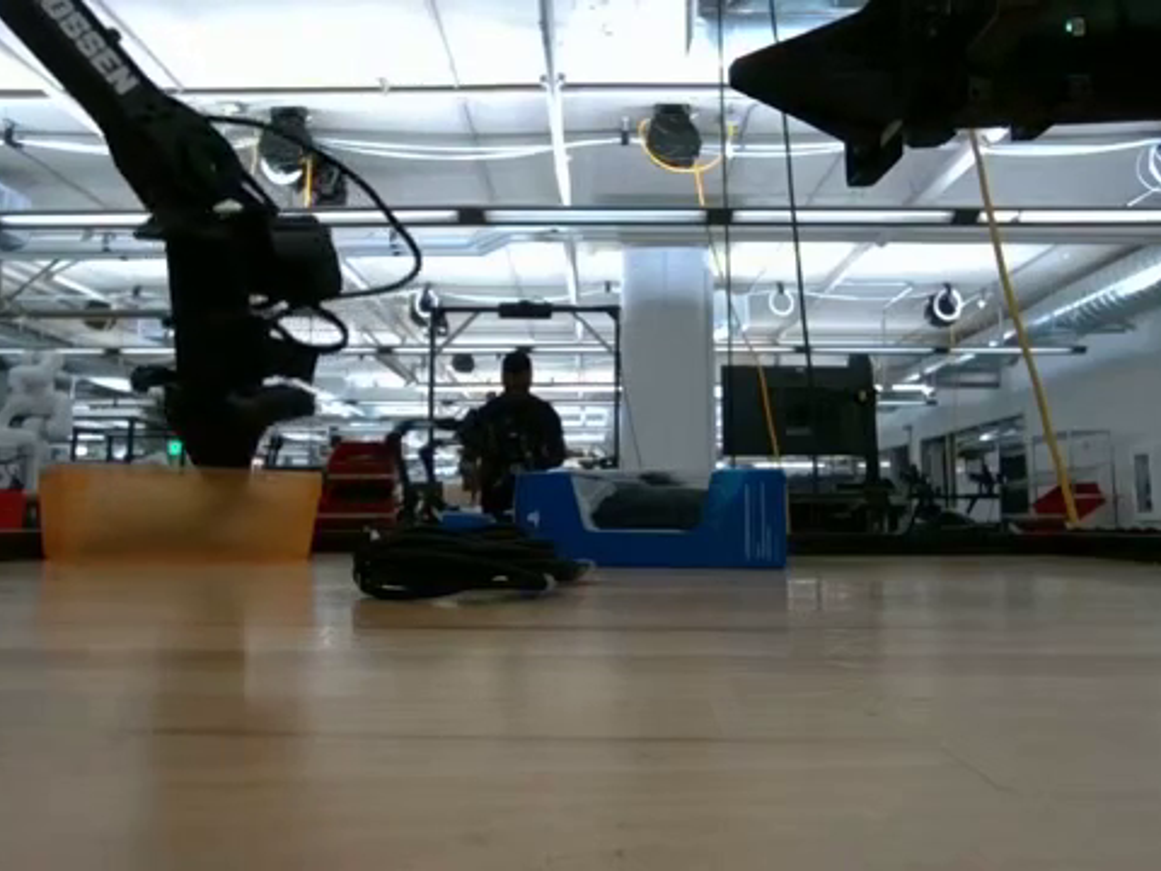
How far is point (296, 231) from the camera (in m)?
0.648
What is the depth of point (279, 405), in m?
0.570
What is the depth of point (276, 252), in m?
0.620
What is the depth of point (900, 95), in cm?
32.7
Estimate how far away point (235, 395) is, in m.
0.562
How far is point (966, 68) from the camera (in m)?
0.300
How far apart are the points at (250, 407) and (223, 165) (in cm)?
18.2
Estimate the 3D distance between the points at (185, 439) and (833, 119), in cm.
53.4
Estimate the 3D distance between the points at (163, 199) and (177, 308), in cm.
8.0
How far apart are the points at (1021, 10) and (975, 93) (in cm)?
6.8
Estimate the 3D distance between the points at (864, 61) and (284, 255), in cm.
45.8
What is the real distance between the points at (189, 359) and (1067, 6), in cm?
58.0
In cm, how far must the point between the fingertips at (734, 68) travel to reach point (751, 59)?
0.9
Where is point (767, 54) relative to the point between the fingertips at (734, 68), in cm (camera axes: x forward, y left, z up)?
-0.9, -1.4, 0.2
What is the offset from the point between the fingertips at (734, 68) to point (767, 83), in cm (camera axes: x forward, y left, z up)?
-0.8, -1.4, -1.0
